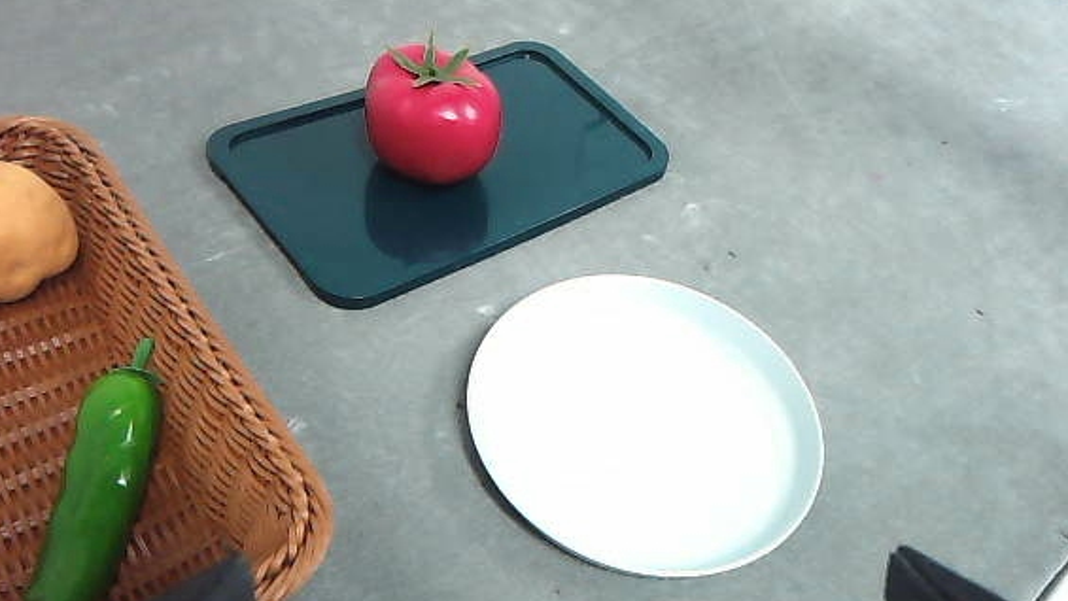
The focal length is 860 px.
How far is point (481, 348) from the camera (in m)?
0.45
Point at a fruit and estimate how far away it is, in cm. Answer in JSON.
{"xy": [8, 229], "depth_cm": 38.3}
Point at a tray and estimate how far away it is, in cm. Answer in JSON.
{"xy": [560, 154], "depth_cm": 58.5}
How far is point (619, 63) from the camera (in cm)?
67.4
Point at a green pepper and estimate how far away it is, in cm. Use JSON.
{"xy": [89, 511], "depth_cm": 33.6}
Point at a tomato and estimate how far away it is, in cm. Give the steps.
Position in the image: (435, 114)
Edges: (434, 46), (434, 184)
Span in pixels = 184 - 46 = 138 px
Actual span ≈ 8.1 cm
Distance = focal length * actual span / span in pixels = 860 * 8.1 / 138 = 50.5 cm
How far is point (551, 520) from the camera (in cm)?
40.6
